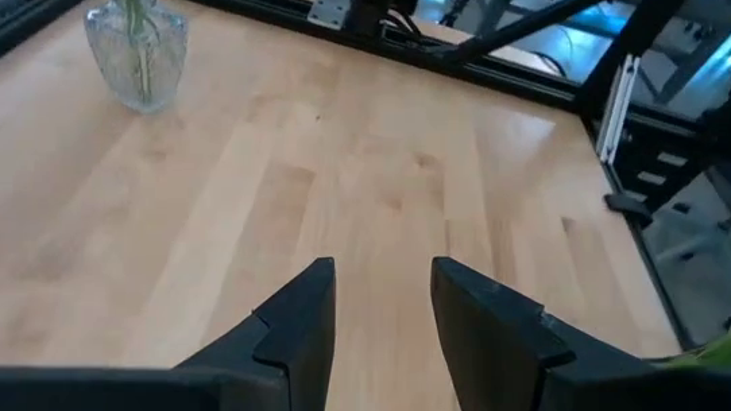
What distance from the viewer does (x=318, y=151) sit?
0.474 metres

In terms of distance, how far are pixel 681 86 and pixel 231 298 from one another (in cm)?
299.7

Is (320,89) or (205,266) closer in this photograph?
(205,266)

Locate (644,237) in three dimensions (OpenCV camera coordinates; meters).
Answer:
(0.330, 0.038, 0.533)

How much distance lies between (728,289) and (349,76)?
1998mm

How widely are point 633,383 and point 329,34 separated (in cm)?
66.2

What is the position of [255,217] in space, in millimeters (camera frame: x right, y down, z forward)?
(-99, 11, 390)

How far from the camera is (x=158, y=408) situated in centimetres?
3.5

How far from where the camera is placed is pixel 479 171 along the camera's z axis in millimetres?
529

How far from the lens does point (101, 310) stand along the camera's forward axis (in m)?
0.296

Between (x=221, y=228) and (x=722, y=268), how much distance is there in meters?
2.209

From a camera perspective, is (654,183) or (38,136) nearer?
(38,136)

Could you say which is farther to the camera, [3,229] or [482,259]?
[482,259]

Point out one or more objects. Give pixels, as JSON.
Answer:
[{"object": "clear glass vase", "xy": [139, 50]}]

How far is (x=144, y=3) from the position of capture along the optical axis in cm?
37.9

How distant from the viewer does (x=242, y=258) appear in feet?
1.173

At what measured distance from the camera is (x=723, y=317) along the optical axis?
67.47 inches

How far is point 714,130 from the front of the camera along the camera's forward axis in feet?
2.412
